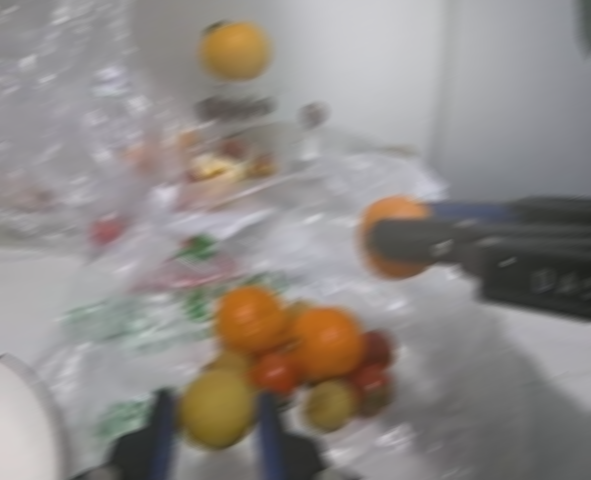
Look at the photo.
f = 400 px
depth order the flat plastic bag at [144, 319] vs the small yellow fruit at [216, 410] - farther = the flat plastic bag
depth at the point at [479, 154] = 24.4 inches
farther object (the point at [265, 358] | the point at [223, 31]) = the point at [223, 31]
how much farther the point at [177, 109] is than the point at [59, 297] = 7.7 inches
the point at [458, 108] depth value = 24.6 inches
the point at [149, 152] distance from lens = 13.6 inches
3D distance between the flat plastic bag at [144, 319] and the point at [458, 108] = 24.1 inches
